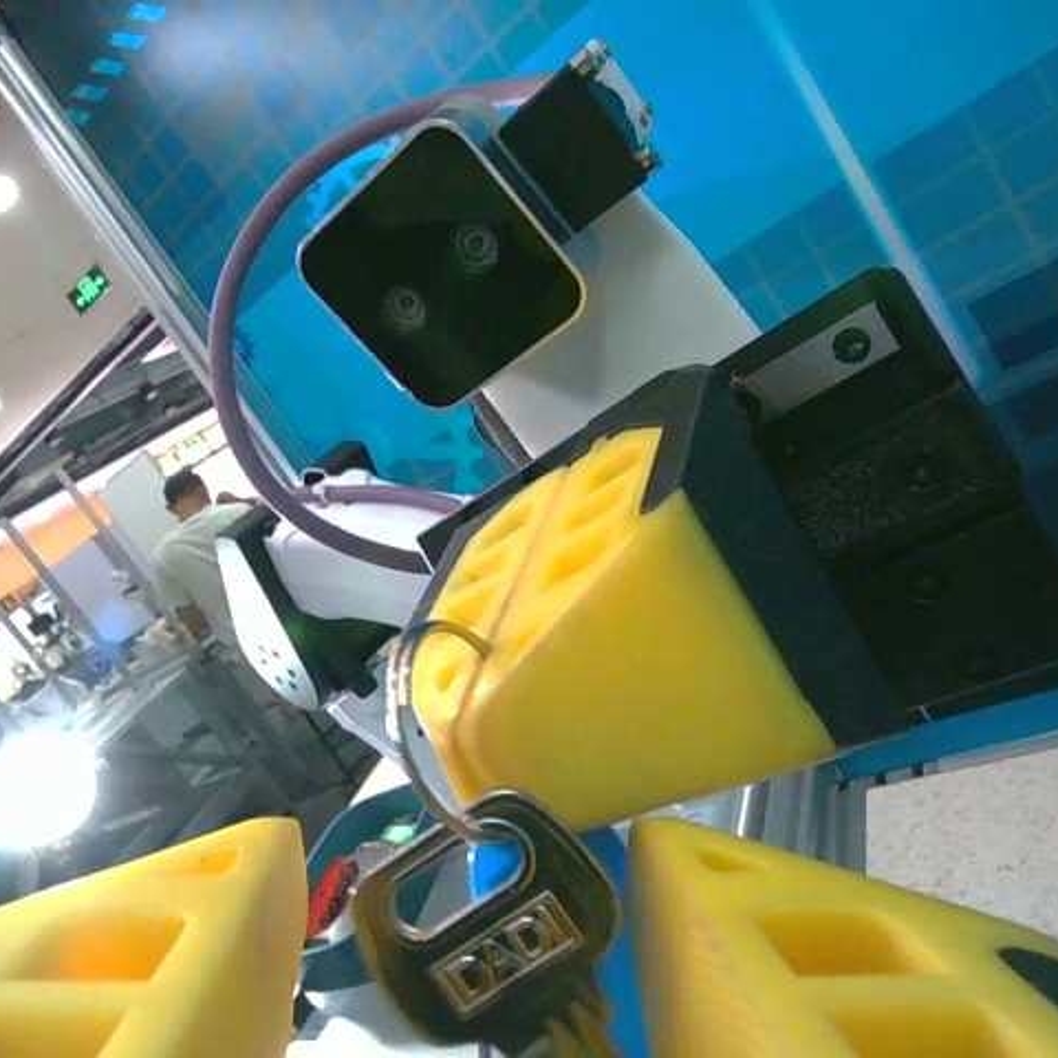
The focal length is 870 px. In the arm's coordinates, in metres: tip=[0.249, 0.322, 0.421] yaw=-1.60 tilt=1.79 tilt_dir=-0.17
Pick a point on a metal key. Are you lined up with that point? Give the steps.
Metal key: pixel (488, 953)
Where the gripper would land, going straight down: (463, 858)
Gap right in the image ~ -0.001 m
Gap up in the image ~ -0.009 m
Image right, in the arm's axes = (cos(yaw), sin(yaw)) = (cos(-1.60), sin(-1.60)) = (-0.029, -1.000)
Image up, in the arm's axes = (-sin(yaw), cos(yaw)) = (1.000, -0.029)
Move = gap right * image right + gap up * image up = -0.001 * (-0.029, -1.000) + (-0.009) * (1.000, -0.029) = (-0.009, 0.001) m
New position = tip + move = (0.249, 0.322) + (-0.009, 0.001) = (0.240, 0.323) m
Distance to move = sqrt((-0.009)**2 + 0.001**2) = 0.009 m
Lined up (within 0.02 m)? 0.009 < 0.02, so yes
